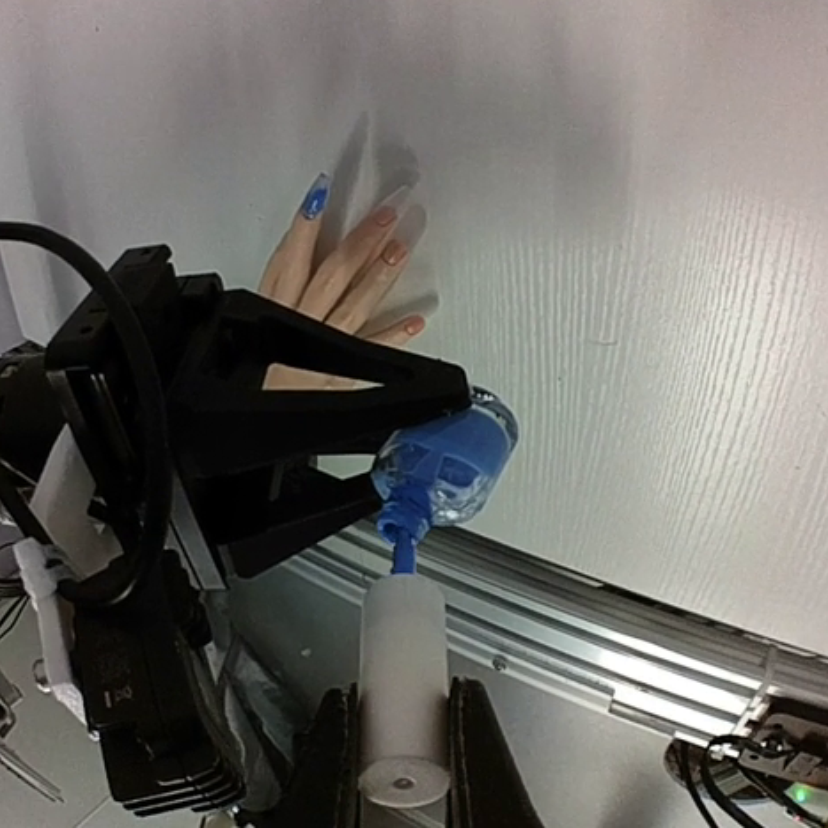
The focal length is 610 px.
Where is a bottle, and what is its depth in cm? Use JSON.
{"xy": [438, 468], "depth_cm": 15.4}
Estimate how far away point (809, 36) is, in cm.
15.9
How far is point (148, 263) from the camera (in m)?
0.161
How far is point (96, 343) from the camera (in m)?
0.130
